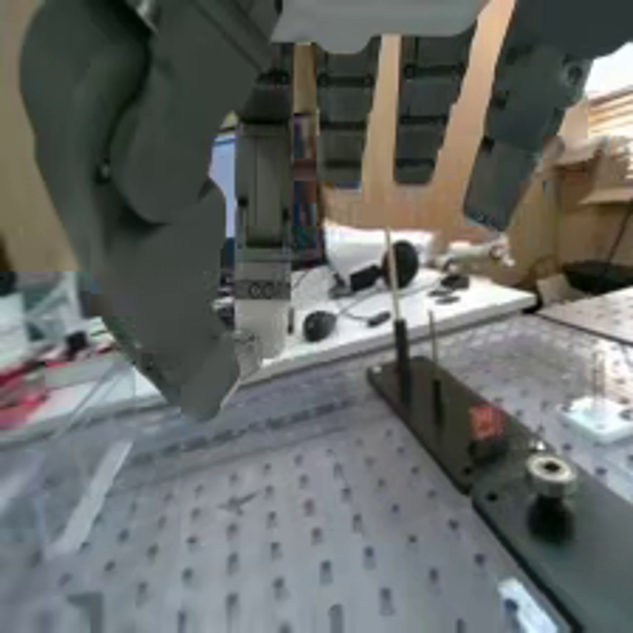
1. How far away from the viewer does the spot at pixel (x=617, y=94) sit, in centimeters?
273.5 cm.
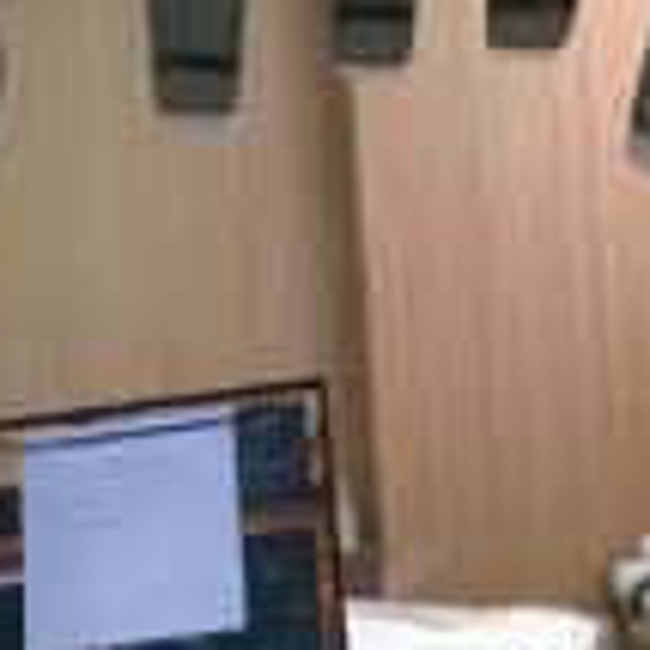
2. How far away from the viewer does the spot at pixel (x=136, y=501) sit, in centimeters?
103.0 cm.
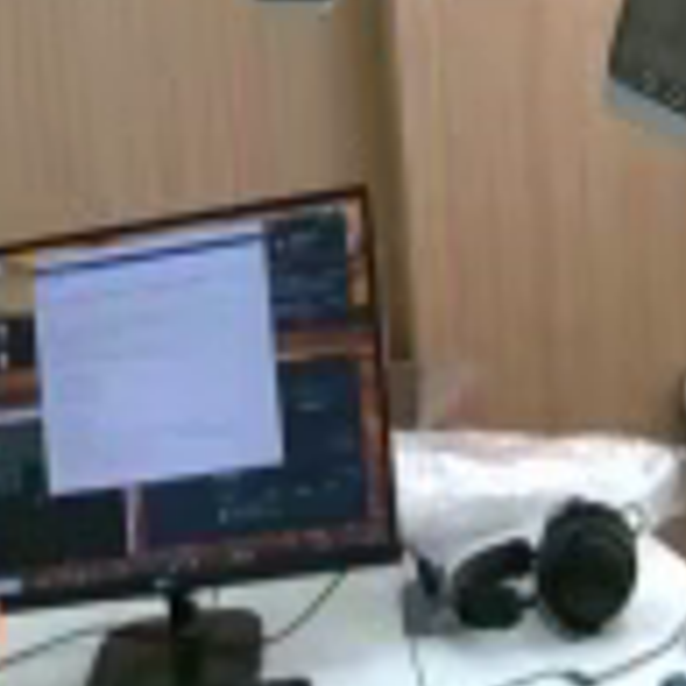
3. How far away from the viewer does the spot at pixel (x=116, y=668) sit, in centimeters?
109.1 cm.
